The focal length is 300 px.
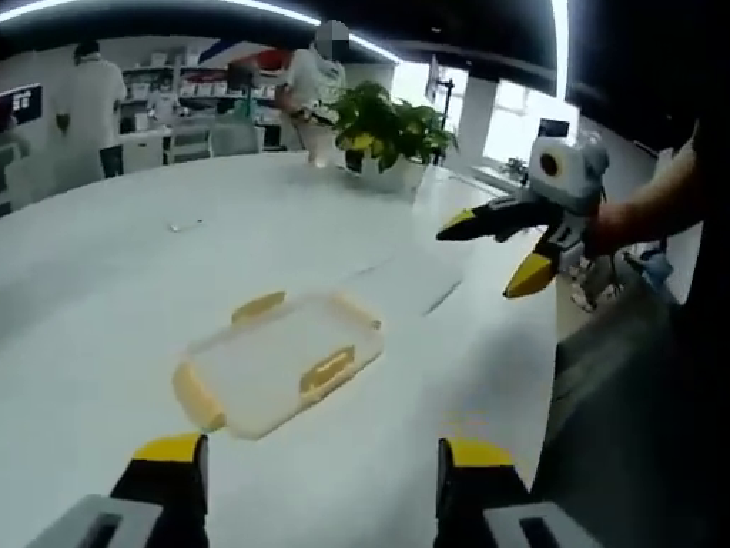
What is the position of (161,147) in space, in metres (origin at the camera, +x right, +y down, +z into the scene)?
(-1.914, -1.294, 2.262)

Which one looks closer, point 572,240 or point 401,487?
point 401,487

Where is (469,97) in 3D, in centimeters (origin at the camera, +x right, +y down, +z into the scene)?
(198.1, -318.6, 455.7)

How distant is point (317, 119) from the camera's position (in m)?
1.301

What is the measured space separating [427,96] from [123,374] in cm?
242.3

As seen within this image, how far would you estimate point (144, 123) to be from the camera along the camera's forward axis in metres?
3.466

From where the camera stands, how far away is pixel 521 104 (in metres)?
4.073

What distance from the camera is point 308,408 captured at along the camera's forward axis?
217 millimetres

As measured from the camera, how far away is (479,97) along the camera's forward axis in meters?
4.445

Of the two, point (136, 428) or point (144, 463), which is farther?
point (136, 428)

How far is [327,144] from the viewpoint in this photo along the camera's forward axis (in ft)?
3.339

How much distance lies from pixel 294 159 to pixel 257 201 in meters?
0.622

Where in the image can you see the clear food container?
[280, 363]

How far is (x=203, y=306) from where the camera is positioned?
289 millimetres

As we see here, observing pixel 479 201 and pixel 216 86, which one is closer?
pixel 479 201

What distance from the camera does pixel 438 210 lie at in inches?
32.95

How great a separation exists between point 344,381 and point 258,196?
20.75 inches

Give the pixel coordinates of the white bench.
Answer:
[87,276]

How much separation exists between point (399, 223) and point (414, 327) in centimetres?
35.9
